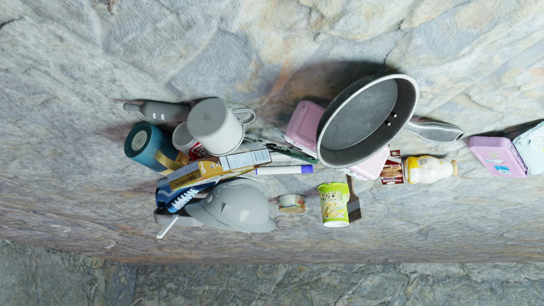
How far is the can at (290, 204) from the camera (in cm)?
121.4
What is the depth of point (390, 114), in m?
0.629
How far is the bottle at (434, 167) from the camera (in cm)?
86.3
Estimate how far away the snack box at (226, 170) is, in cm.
76.9
